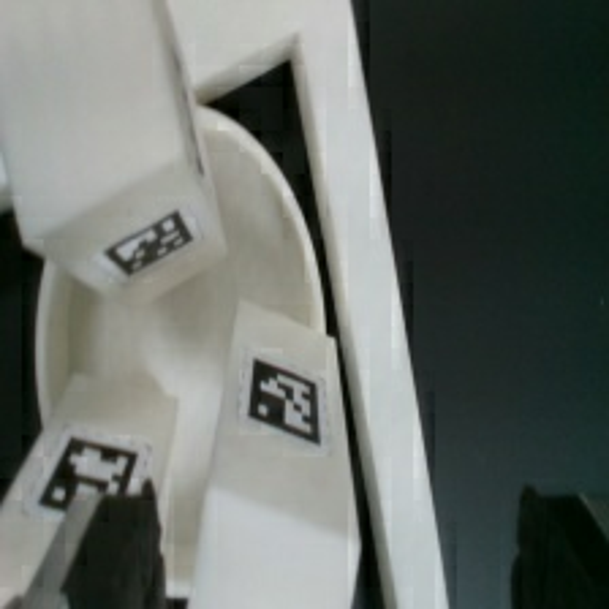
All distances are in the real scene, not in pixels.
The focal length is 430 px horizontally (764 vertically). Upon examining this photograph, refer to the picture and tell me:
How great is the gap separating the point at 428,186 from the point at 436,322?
0.115ft

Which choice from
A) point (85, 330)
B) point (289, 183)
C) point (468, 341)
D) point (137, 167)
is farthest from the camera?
point (468, 341)

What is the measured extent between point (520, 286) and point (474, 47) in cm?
6.6

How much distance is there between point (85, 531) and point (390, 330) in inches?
4.49

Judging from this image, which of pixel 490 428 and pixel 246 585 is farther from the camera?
pixel 490 428

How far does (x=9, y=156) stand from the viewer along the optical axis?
0.081 metres

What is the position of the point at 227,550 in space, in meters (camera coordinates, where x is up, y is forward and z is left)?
(-0.030, 0.090, 0.017)

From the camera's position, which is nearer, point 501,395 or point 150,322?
point 150,322

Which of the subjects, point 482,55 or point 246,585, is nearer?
point 246,585

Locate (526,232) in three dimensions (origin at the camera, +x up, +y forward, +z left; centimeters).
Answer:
(1.8, 20.0, -10.1)

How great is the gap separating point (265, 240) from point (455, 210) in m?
0.087

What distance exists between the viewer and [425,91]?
0.190 metres

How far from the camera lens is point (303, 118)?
17.3 cm

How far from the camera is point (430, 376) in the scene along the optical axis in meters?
0.197

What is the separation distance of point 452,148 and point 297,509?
13.5 centimetres

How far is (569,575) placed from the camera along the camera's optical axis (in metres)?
0.069

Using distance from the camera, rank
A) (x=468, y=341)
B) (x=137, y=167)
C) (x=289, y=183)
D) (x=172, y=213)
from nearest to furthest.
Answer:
1. (x=137, y=167)
2. (x=172, y=213)
3. (x=289, y=183)
4. (x=468, y=341)

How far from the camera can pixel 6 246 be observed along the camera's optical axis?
6.60 inches

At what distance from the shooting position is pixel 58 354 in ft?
0.474

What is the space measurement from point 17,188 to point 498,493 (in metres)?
0.202

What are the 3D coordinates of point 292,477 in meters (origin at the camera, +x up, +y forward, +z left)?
(-0.023, 0.101, 0.004)

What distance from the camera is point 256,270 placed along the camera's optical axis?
0.175 metres

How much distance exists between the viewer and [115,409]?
0.138 meters
